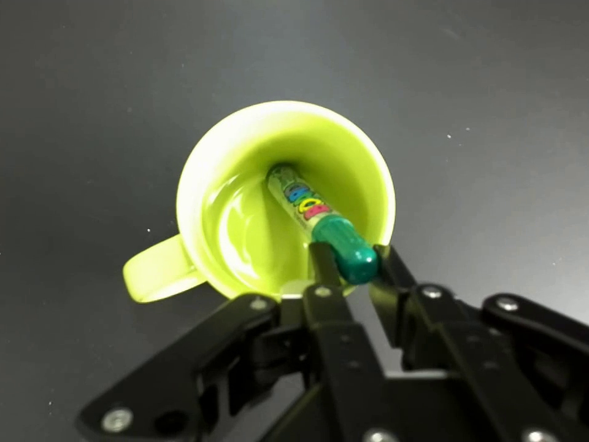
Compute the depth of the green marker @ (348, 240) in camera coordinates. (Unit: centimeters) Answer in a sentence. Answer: Its depth is about 16.5 cm.
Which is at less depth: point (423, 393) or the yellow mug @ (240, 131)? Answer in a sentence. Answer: The nearer one is point (423, 393).
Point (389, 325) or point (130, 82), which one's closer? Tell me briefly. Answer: Should be point (389, 325).
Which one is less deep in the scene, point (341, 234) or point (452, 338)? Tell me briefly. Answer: Going with point (452, 338).
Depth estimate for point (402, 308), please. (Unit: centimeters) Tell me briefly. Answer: Roughly 14.0 cm from the viewpoint.
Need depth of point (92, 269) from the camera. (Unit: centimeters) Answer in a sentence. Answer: Its depth is about 26.1 cm.
